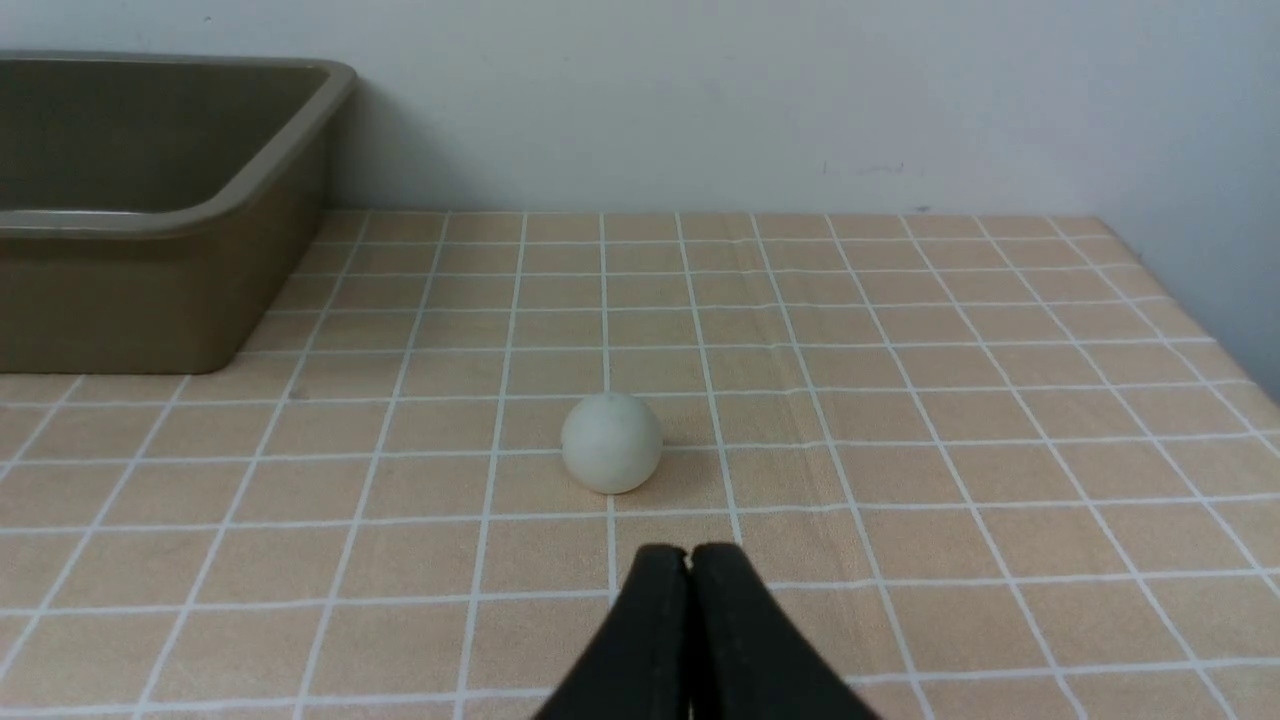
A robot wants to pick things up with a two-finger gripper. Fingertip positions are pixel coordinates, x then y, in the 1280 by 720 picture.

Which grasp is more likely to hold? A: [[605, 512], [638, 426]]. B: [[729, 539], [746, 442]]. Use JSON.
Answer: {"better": "A", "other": "misses"}

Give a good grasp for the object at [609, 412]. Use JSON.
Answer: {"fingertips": [[515, 460], [707, 472]]}

